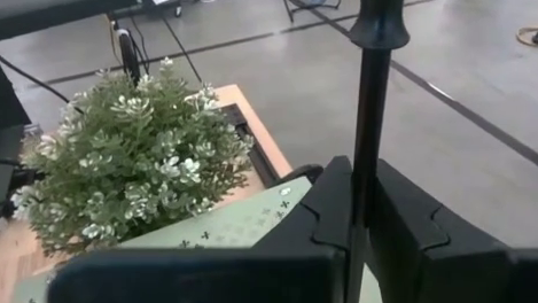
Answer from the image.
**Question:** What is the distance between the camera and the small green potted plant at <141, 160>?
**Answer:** 28.9 centimetres.

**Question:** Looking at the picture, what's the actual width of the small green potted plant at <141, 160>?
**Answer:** 12.0 centimetres.

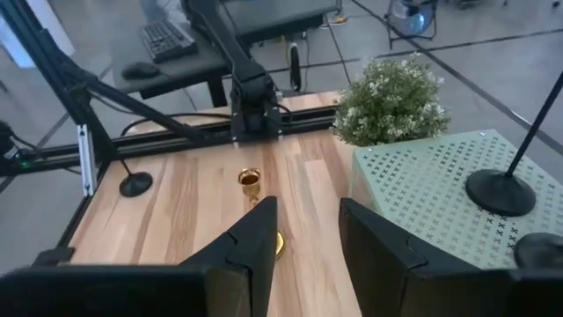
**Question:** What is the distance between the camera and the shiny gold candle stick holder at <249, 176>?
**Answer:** 37.3 centimetres.

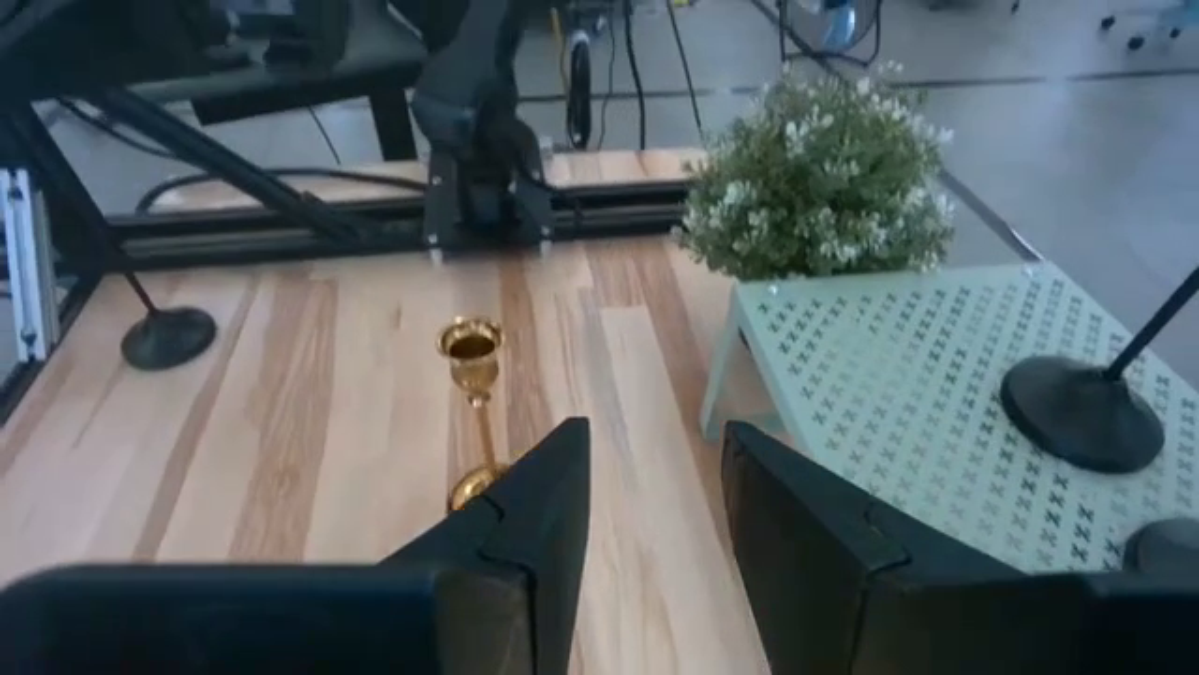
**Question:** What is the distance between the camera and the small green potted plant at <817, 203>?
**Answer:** 38.0 centimetres.

